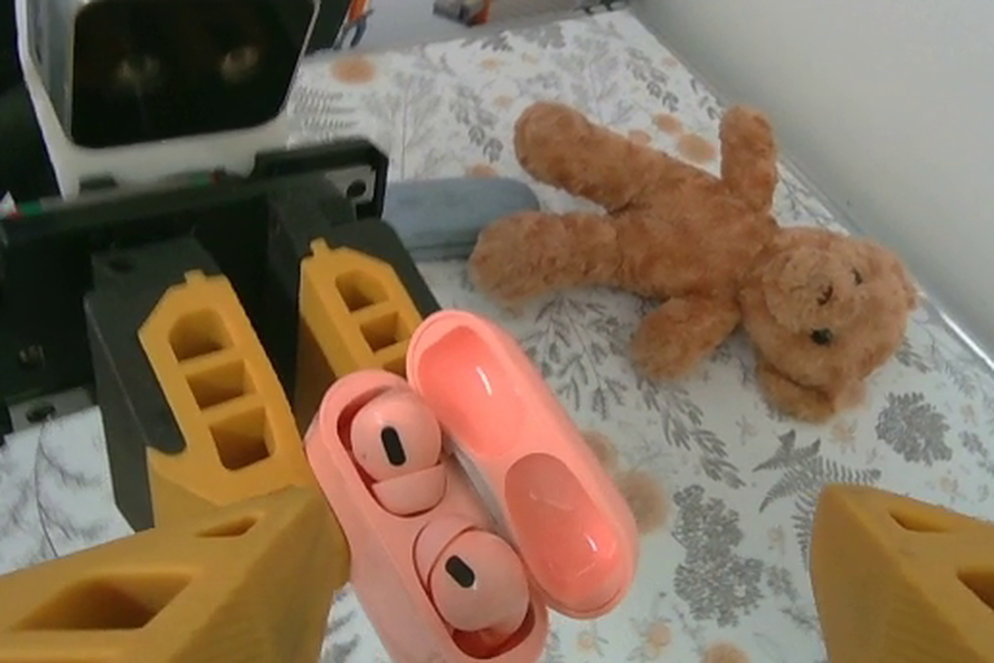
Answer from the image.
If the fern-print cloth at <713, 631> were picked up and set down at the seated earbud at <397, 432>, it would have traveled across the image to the left.
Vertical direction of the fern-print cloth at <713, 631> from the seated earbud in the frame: down
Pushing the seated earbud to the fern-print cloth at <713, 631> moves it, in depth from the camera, farther
